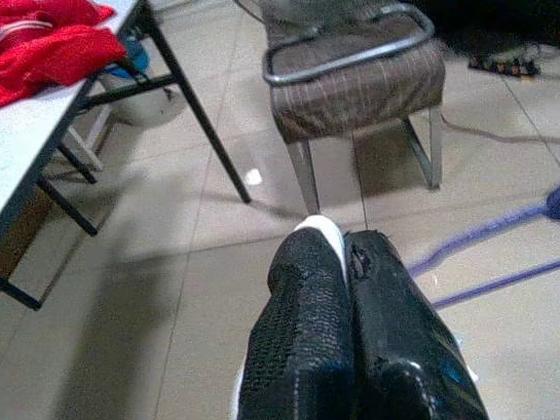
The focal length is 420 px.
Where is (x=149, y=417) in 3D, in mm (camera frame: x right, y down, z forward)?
(-289, 462, 941)

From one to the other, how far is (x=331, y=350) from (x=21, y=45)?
0.69 metres

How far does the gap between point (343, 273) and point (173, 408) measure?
39.31 inches

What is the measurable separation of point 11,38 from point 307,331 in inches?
28.16

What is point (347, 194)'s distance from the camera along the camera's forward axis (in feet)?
3.99

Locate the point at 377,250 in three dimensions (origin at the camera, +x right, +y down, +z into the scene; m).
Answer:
(0.018, 0.008, 0.078)

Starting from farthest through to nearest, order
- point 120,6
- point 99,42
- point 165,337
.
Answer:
point 165,337, point 120,6, point 99,42

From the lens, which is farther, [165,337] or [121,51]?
[165,337]

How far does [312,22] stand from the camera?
41.79 inches

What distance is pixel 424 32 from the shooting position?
0.93m

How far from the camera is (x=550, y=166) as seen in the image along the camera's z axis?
1095 mm

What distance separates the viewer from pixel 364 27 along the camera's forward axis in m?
1.04

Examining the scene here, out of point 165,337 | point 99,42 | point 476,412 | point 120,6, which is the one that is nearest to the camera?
point 476,412

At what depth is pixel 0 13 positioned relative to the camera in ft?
2.17

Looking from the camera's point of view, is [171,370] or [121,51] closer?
[121,51]

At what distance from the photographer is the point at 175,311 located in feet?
3.62

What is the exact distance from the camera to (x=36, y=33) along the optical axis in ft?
2.03

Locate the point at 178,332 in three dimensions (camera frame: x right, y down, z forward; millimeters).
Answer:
(-254, 308, 1063)

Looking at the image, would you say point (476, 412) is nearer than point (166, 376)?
Yes

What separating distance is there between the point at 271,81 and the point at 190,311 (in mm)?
607

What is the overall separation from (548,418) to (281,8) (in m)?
1.02

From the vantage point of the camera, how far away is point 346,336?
0.06m

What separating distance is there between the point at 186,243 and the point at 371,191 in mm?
560
